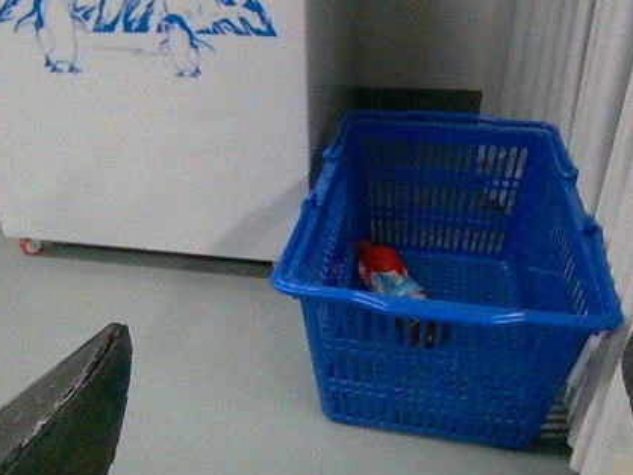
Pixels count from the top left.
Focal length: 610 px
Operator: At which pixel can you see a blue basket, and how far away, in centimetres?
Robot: column 452, row 350, 64 centimetres
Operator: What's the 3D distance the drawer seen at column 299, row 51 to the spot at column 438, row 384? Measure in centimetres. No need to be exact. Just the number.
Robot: Not in view
